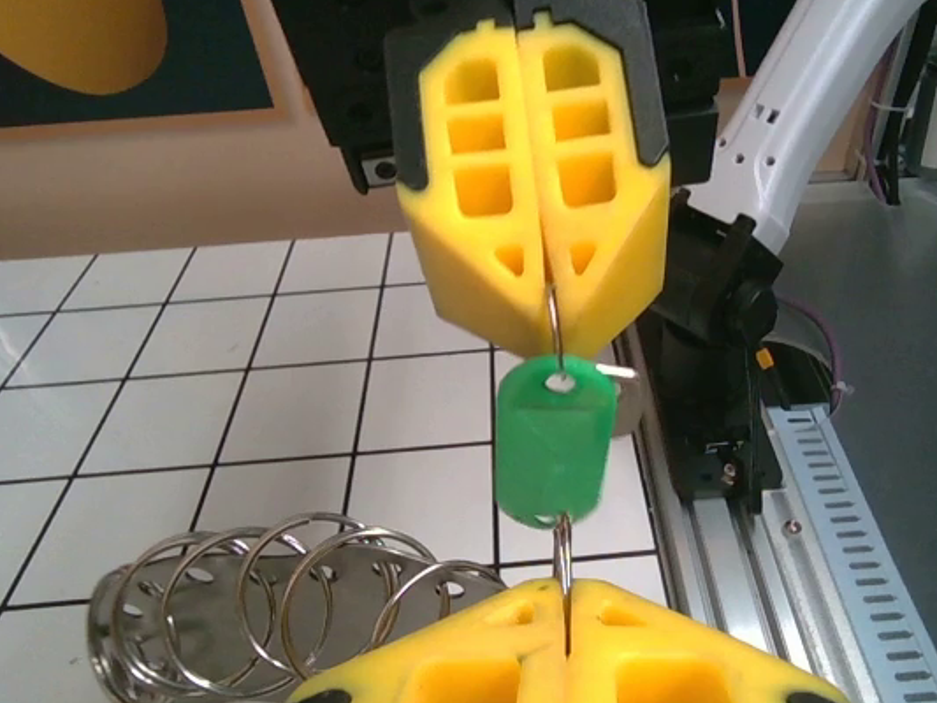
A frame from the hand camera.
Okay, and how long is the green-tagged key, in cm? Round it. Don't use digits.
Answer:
three centimetres
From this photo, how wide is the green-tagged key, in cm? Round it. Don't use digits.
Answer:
two centimetres
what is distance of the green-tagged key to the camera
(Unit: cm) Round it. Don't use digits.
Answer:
twelve centimetres
